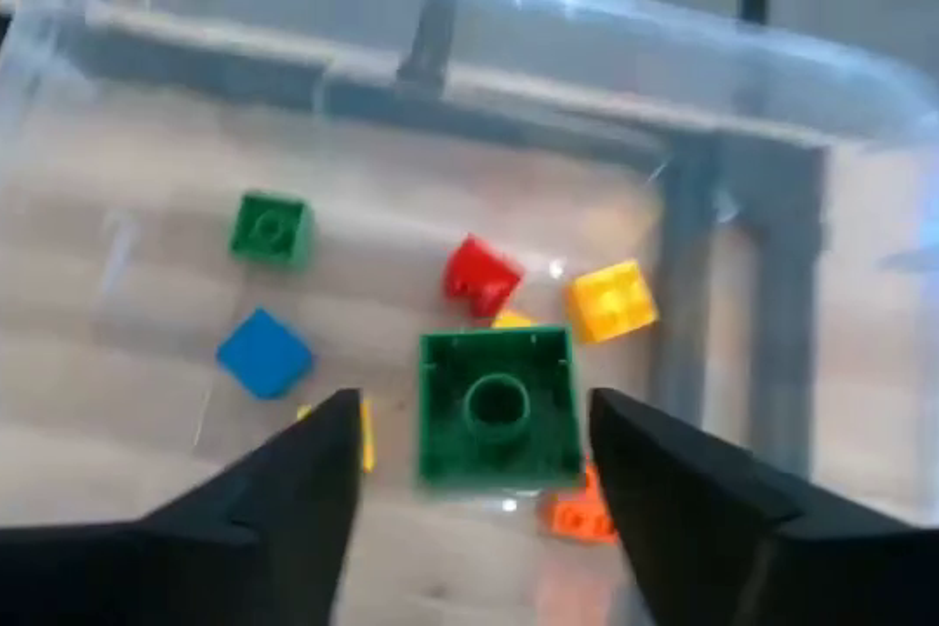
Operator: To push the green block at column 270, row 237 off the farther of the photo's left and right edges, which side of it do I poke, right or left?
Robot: Left.
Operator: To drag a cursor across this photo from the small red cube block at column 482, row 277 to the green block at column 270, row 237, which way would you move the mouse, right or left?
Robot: Left.
